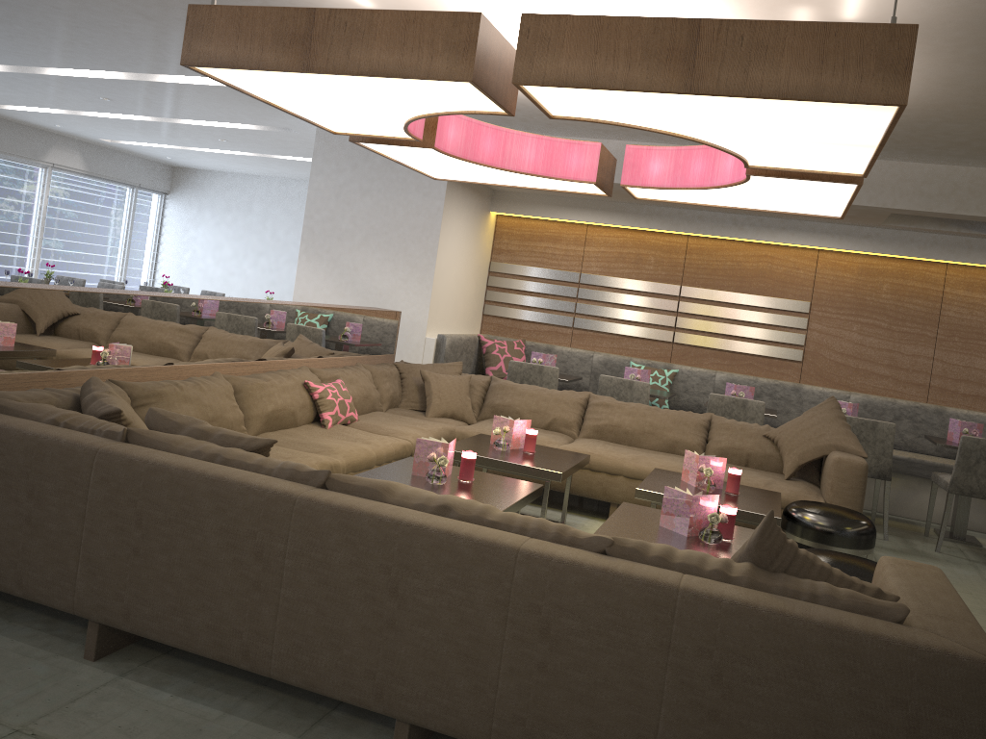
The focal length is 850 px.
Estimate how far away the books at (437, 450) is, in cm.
368.2
